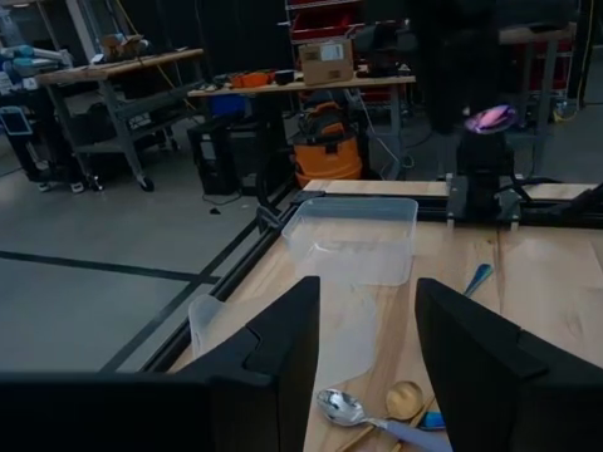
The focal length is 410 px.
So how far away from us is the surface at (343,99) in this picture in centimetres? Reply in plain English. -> About 326 cm from the camera.
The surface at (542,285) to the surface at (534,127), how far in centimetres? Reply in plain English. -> About 323 cm apart.
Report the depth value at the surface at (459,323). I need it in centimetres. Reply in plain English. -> 8 cm, roughly.
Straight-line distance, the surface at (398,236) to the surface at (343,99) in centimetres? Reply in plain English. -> About 276 cm, straight-line.
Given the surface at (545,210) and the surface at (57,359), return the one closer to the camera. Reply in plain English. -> The surface at (545,210), it seems.
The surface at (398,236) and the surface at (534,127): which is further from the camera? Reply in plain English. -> The surface at (534,127), it's more distant.
